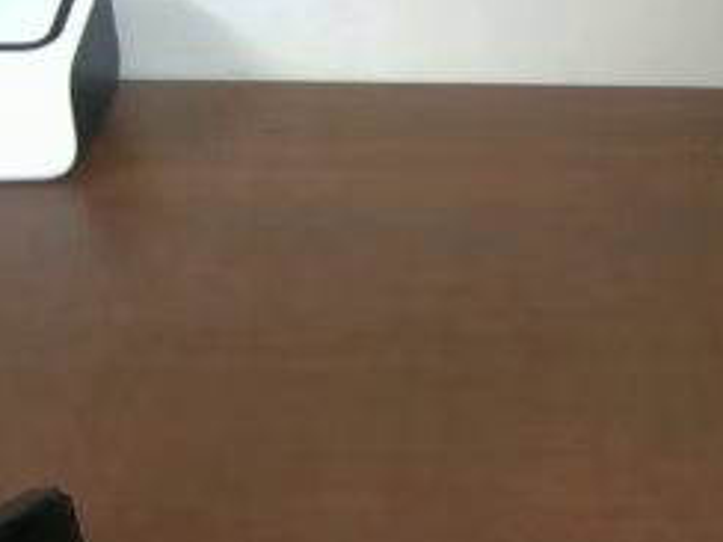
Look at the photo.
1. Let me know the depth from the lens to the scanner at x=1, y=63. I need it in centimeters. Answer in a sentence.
The scanner at x=1, y=63 appears at a camera distance of 51.2 cm.
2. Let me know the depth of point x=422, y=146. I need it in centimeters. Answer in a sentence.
Point x=422, y=146 appears at a camera distance of 55.3 cm.
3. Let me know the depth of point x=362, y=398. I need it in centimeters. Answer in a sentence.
Point x=362, y=398 appears at a camera distance of 37.6 cm.
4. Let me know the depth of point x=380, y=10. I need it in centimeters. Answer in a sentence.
Point x=380, y=10 appears at a camera distance of 60.4 cm.
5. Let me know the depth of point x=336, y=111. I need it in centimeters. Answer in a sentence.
Point x=336, y=111 appears at a camera distance of 59.8 cm.
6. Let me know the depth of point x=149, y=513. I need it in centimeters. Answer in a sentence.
Point x=149, y=513 appears at a camera distance of 33.9 cm.
